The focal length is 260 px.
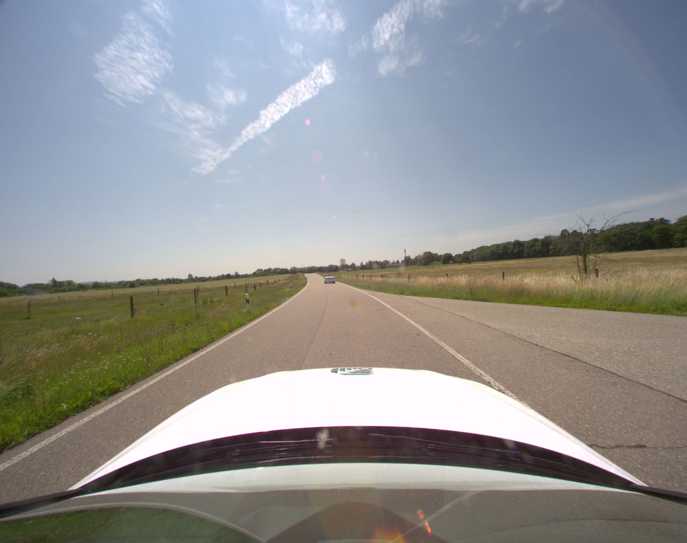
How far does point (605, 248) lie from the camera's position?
10.6 meters

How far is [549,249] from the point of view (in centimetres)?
1139

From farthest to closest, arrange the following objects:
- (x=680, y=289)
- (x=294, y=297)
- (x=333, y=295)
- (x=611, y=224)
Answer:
(x=294, y=297) → (x=333, y=295) → (x=611, y=224) → (x=680, y=289)

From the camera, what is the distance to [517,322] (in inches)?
284

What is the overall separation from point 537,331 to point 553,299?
5.03 metres

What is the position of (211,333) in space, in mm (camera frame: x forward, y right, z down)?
(7527, -3998, 1837)

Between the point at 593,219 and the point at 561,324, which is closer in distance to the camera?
the point at 561,324

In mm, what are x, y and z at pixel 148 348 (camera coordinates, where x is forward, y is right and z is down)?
(5268, -4106, 1580)

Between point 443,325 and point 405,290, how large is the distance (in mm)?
11067

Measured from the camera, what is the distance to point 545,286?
10.7m

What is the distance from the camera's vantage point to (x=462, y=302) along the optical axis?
1182cm

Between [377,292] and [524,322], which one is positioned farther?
[377,292]

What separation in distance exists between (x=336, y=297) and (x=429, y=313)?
816cm

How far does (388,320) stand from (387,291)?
11.7 metres

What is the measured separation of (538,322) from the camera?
7.00 meters

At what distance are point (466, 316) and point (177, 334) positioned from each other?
904 cm

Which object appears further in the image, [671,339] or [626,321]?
[626,321]

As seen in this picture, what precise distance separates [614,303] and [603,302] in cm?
30

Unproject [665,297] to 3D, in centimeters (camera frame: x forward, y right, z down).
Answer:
(796, 982, 83)

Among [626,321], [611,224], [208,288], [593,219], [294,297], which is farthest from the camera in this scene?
[208,288]

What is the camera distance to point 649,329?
5.81 metres

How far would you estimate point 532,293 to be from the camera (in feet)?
35.0

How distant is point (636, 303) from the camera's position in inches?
319
